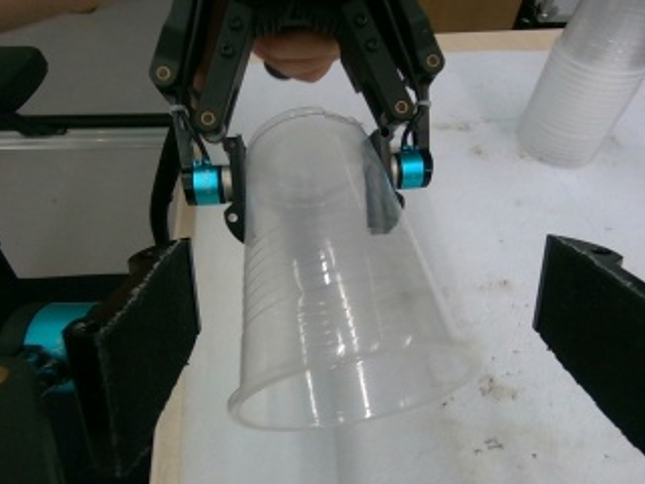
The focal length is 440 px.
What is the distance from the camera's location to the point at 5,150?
4.466 feet

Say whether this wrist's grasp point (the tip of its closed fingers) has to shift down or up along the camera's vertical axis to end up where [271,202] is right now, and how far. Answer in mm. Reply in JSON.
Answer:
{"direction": "up", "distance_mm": 19}

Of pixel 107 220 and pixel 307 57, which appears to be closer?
pixel 307 57

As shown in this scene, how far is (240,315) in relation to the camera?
27.7cm

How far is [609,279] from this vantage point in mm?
79

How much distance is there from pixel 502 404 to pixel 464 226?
0.13 meters

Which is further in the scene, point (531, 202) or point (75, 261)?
point (75, 261)

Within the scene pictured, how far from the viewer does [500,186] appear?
35.8 centimetres

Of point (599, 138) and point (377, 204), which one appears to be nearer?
point (377, 204)

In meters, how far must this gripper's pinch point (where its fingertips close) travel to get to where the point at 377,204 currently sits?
0.03

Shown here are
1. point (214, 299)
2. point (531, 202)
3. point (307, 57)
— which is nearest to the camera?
point (307, 57)

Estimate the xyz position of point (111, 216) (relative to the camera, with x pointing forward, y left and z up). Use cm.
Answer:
(119.5, 57.8, 6.9)

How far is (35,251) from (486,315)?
1.18 metres

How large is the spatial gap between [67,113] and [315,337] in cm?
169.5

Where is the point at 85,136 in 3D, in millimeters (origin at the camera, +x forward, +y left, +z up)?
(1379, 752, 336)

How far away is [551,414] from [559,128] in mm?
228

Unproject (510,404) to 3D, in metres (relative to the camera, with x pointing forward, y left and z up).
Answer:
(0.243, -0.105, -0.090)

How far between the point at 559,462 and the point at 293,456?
13.6 centimetres

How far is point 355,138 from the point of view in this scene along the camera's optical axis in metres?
0.15

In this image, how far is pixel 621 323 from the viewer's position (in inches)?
3.01

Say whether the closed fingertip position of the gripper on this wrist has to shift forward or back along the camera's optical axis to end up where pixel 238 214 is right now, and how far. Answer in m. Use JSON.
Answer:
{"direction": "forward", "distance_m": 0.050}

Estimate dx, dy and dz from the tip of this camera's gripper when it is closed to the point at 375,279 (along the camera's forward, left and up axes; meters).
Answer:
(-0.002, -0.005, -0.003)

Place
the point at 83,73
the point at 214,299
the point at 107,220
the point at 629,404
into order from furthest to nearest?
1. the point at 83,73
2. the point at 107,220
3. the point at 214,299
4. the point at 629,404

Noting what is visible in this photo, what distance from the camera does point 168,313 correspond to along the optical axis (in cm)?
8.5

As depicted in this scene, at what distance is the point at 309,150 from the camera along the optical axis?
14.4 cm

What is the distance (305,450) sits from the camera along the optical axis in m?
0.23

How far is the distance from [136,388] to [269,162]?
0.307 ft
